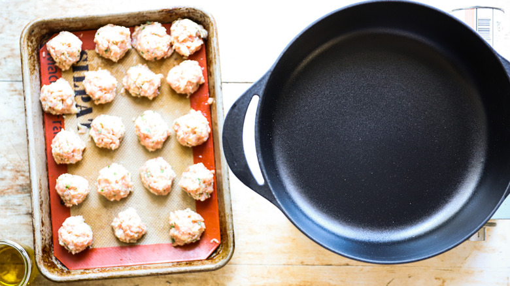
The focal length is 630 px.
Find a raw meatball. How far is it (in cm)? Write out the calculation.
Position in the image: (152, 41)
Opposite edges: (135, 27), (169, 55)
Size in the image = sqrt((169 - 135)**2 + (55 - 27)**2) = 44 px
Physical size ~ 5.6 cm
Distance from the camera = focal length * physical size / size in the image = 630 * 5.6 / 44 = 80.2 cm
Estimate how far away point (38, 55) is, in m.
0.788
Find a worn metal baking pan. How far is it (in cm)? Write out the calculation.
Position in the image: (40, 157)
Opposite edges: (102, 14), (128, 275)
Size in the image = sqrt((128 - 102)**2 + (275 - 14)**2) = 262 px
Physical size ~ 32.3 cm
Distance from the camera = focal length * physical size / size in the image = 630 * 32.3 / 262 = 77.7 cm
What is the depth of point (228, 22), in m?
0.813
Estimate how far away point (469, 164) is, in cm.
71.8
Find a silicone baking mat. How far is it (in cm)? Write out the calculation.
Position in the image: (131, 161)
Opposite edges: (94, 30), (145, 263)
Size in the image = sqrt((145 - 94)**2 + (263 - 30)**2) = 239 px
Physical size ~ 30.4 cm
Distance from the camera = focal length * physical size / size in the image = 630 * 30.4 / 239 = 80.1 cm
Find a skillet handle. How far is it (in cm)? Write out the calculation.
Position in the image: (237, 141)
Opposite edges: (240, 96), (247, 185)
Size in the image = sqrt((247 - 240)**2 + (185 - 96)**2) = 89 px
Physical size ~ 9.4 cm
Distance from the camera = focal length * physical size / size in the image = 630 * 9.4 / 89 = 66.5 cm
